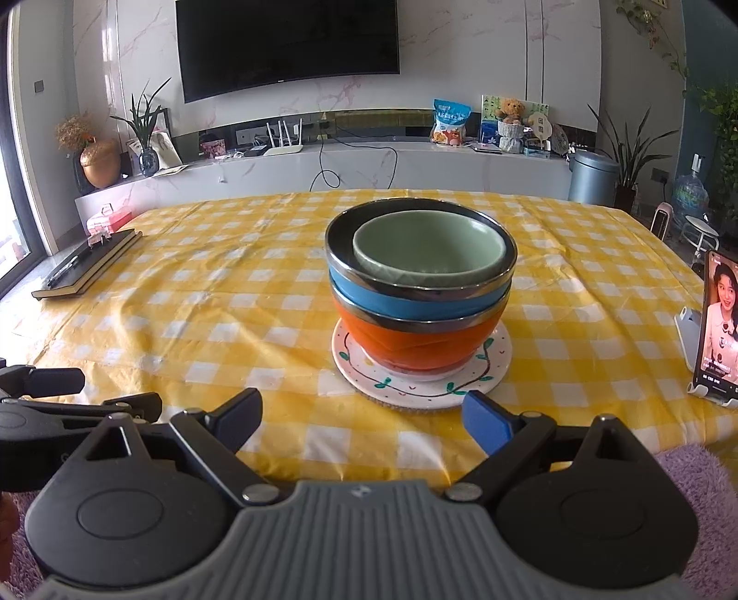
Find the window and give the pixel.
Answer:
(18, 194)

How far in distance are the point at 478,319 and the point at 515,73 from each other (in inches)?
73.70

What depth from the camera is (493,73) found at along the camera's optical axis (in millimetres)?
1396

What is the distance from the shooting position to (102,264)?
17.79 inches

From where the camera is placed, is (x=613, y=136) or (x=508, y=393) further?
(x=613, y=136)

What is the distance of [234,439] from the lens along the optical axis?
0.105 meters

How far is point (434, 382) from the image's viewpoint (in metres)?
0.247

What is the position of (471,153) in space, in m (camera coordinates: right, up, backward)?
(0.512, 0.747, -1.468)

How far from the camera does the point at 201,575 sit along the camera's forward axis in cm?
3.3

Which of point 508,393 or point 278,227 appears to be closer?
point 508,393

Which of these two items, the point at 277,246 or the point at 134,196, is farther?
the point at 134,196

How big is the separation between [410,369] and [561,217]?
0.505 metres

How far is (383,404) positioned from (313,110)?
1.816 m

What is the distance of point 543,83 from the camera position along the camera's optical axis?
1.376 meters

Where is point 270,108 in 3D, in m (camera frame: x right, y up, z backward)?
(-0.506, 1.108, -1.617)

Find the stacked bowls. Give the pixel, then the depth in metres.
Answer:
(419, 295), 0.180 metres

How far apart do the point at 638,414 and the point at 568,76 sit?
197.5 cm

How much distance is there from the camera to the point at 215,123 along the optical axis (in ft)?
5.478

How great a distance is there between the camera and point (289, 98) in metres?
1.580
